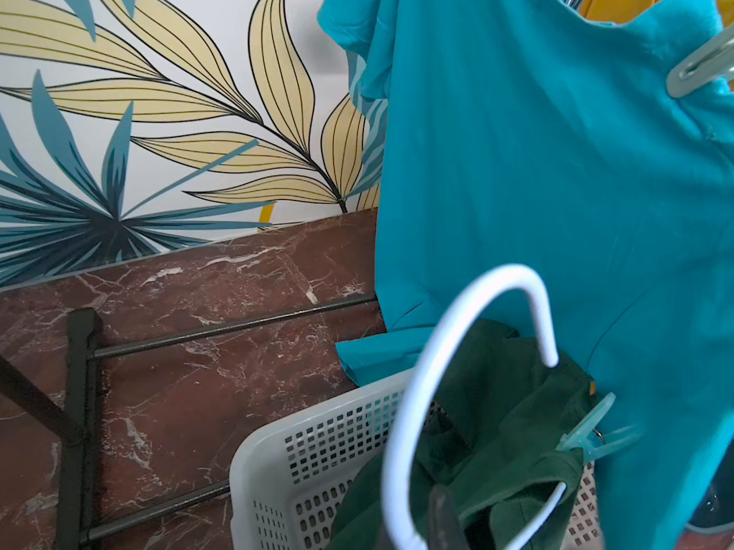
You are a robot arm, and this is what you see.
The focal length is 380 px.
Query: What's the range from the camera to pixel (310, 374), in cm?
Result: around 52.5 centimetres
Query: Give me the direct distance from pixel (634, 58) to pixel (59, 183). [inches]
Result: around 25.0 inches
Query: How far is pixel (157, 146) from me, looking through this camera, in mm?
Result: around 563 millimetres
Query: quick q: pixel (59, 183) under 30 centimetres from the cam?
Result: nope
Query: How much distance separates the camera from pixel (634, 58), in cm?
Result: around 17.5 centimetres
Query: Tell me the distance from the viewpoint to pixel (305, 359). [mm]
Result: around 538 millimetres
